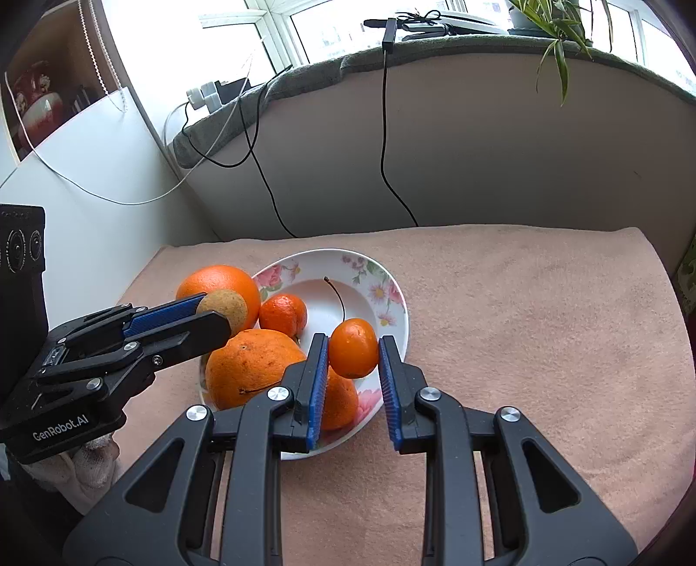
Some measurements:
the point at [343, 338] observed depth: 11 cm
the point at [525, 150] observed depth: 28 cm
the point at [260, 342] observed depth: 16 cm
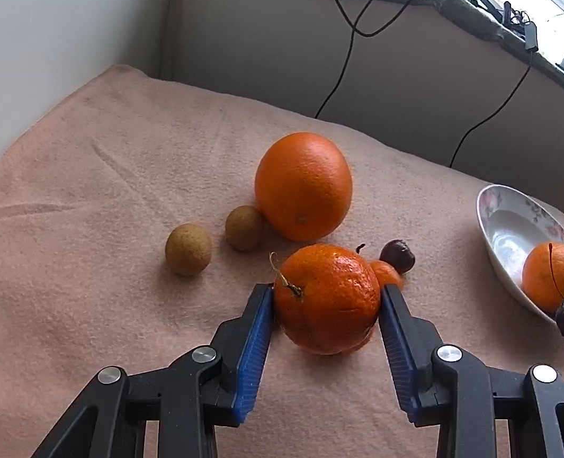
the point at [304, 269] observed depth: 11 cm
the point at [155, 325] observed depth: 15 cm
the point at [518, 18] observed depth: 39 cm
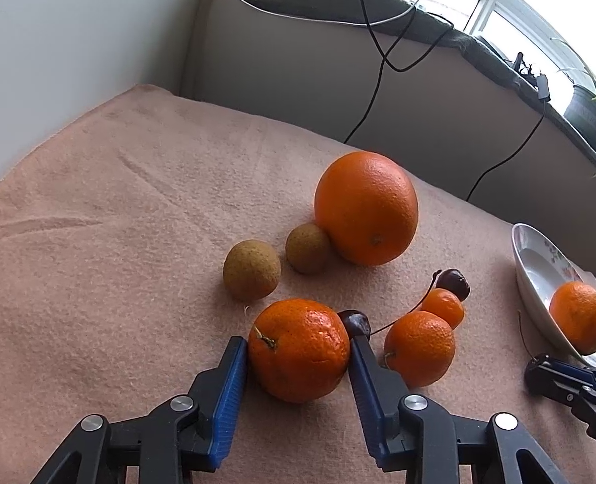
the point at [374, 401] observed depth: 7 cm
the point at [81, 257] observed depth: 13 cm
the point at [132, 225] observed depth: 15 cm
